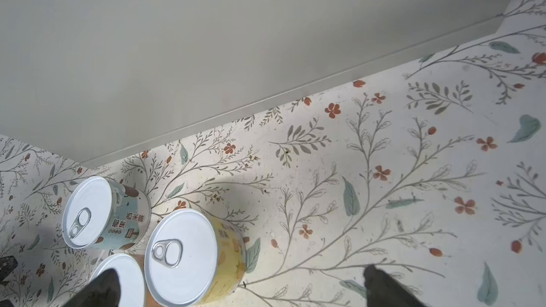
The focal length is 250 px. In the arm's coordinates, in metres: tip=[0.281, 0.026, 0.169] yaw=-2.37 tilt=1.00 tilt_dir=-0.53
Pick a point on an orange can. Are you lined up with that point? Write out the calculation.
Orange can: at (128, 293)
Spot straight below the gripper: (308, 280)
Gap right in the image ≈ -0.152 m
Gap up in the image ≈ -0.008 m
Image right, in the arm's axes = (cos(yaw), sin(yaw)) = (cos(-2.37), sin(-2.37)) = (-0.717, -0.697)
Image up, in the arm's axes = (-sin(yaw), cos(yaw)) = (0.697, -0.717)
Move = gap right × image right + gap up × image up = -0.152 × (-0.717, -0.697) + (-0.008) × (0.697, -0.717) = (0.103, 0.112) m
New position = tip + move = (0.281, 0.026) + (0.103, 0.112) = (0.384, 0.138) m
Length of the move = √(0.103² + 0.112²) = 0.152 m
Lined up (within 0.02 m)? 0.152 ≥ 0.02, so no
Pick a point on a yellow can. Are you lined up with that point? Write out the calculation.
Yellow can: at (181, 256)
Spot straight below the gripper: (308, 280)
Gap right in the image ≈ -0.098 m
Gap up in the image ≈ 0.018 m
Image right, in the arm's axes = (cos(yaw), sin(yaw)) = (cos(-2.37), sin(-2.37)) = (-0.717, -0.697)
Image up, in the arm's axes = (-sin(yaw), cos(yaw)) = (0.697, -0.717)
Move = gap right × image right + gap up × image up = -0.098 × (-0.717, -0.697) + 0.018 × (0.697, -0.717) = (0.083, 0.055) m
New position = tip + move = (0.281, 0.026) + (0.083, 0.055) = (0.364, 0.081) m
Length of the move = √(0.083² + 0.055²) = 0.100 m
Lined up (within 0.02 m)? 0.100 ≥ 0.02, so no
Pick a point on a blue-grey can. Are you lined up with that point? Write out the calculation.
Blue-grey can: at (93, 212)
Spot straight below the gripper: (308, 280)
Gap right in the image ≈ -0.222 m
Gap up in the image ≈ 0.066 m
Image right, in the arm's axes = (cos(yaw), sin(yaw)) = (cos(-2.37), sin(-2.37)) = (-0.717, -0.697)
Image up, in the arm's axes = (-sin(yaw), cos(yaw)) = (0.697, -0.717)
Move = gap right × image right + gap up × image up = -0.222 × (-0.717, -0.697) + 0.066 × (0.697, -0.717) = (0.205, 0.107) m
New position = tip + move = (0.281, 0.026) + (0.205, 0.107) = (0.486, 0.133) m
Length of the move = √(0.205² + 0.107²) = 0.231 m
Lined up (within 0.02 m)? 0.231 ≥ 0.02, so no
